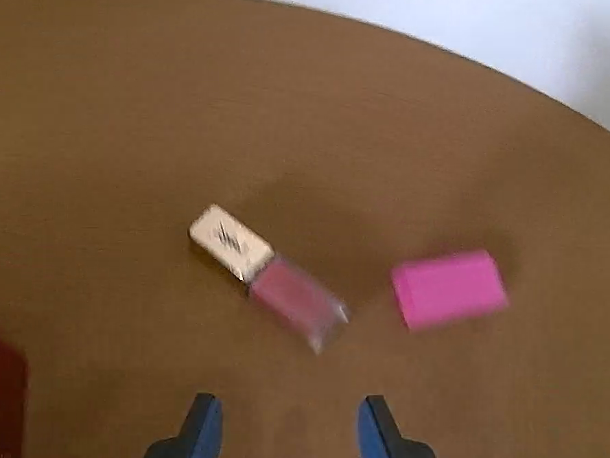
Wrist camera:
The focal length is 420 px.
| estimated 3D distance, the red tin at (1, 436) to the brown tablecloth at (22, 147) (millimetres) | 186 |
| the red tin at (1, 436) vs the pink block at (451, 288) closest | red tin |
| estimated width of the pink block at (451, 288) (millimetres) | 37 |
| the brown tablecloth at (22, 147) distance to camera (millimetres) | 229 |
